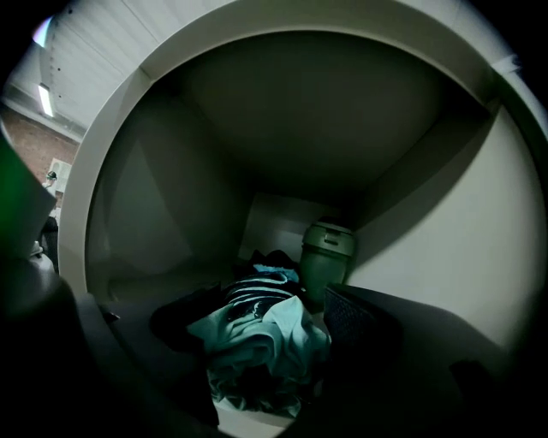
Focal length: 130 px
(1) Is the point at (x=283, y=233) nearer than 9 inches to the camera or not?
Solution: Nope.
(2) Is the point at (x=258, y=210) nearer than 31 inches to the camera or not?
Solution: Yep.
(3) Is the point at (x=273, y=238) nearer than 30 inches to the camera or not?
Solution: Yep.
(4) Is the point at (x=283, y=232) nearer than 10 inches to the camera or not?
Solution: Nope.
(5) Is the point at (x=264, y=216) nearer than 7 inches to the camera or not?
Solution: Nope.
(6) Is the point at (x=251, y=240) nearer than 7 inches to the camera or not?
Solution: Nope.
